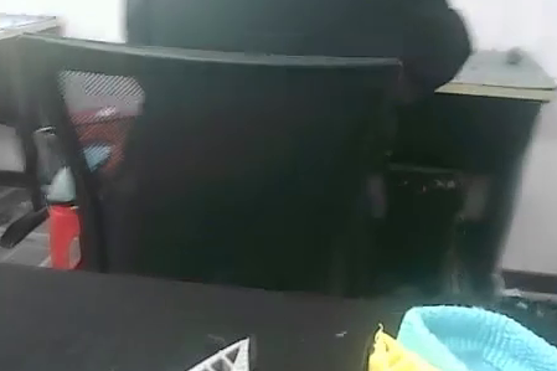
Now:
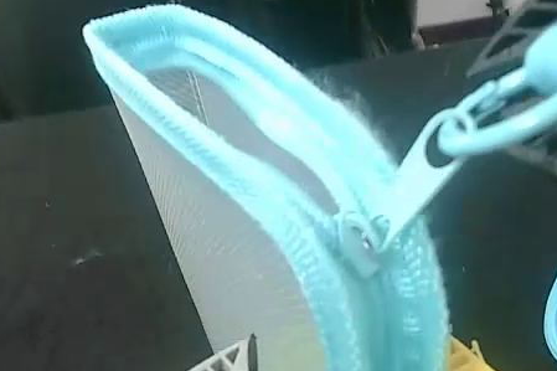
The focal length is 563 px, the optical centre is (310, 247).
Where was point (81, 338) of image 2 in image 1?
out of view
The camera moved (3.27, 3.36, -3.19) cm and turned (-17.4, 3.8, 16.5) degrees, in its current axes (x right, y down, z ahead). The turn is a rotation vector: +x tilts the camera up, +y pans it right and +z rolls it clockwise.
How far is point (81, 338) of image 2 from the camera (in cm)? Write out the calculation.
In image 1: out of view, so can't triangulate
Depth by eye ≈ 36.4 cm
